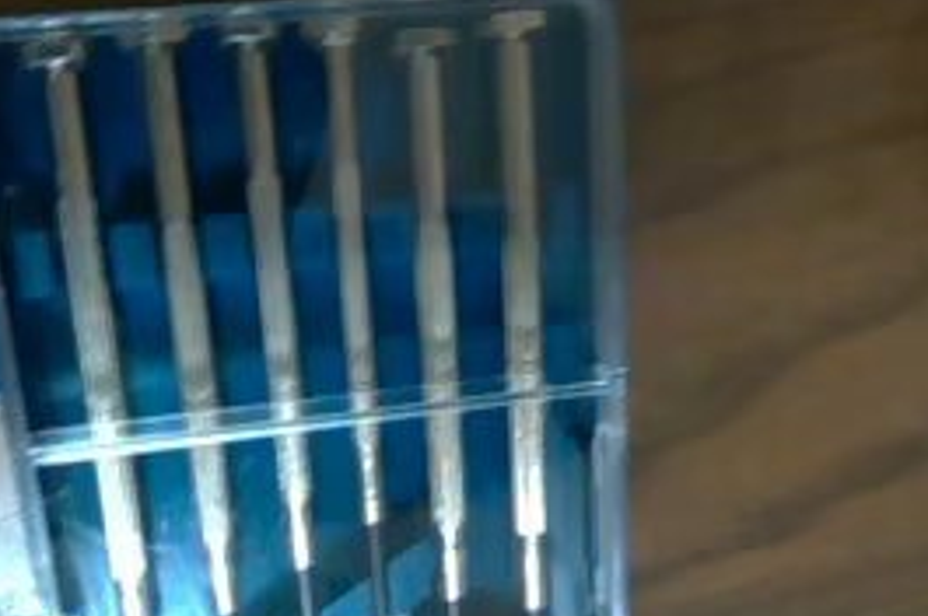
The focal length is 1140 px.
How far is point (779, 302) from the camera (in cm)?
15.4
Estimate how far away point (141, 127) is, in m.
0.124
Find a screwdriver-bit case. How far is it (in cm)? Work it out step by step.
Position in the image: (288, 467)
Edge pixels: (24, 522), (629, 486)
Span in pixels = √((629 − 24)² + (522 − 486)²) = 606 px
Physical span ≈ 7.7 cm
Depth = focal length × physical span / span in pixels = 1140 × 7.7 / 606 = 14.5 cm
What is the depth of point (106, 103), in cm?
12.2
